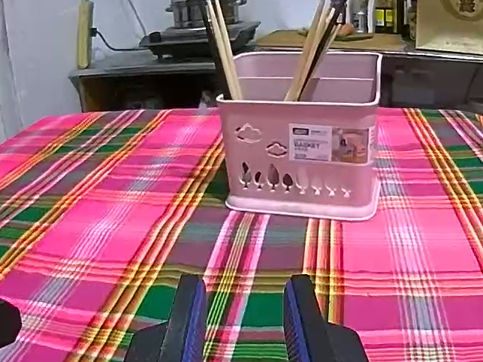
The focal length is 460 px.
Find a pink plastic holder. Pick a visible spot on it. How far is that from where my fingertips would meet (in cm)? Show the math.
Where the fingertips would meet: at (245, 301), depth ≈ 12.9 cm
Pink plastic holder: at (296, 156), depth ≈ 41.1 cm
Forward = object depth - fingertip depth = 41.1 - 12.9 = 28.2 cm
Right of the fingertips ≈ 4.8 cm
Down from the fingertips ≈ -5.2 cm
Straight-line distance = √(forward² + right² + down²) = √(28.2² + 4.8² + (-5.2)²) = 29.1 cm
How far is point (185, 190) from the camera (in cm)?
49.7
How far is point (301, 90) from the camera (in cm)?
42.0
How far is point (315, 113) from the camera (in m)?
0.39
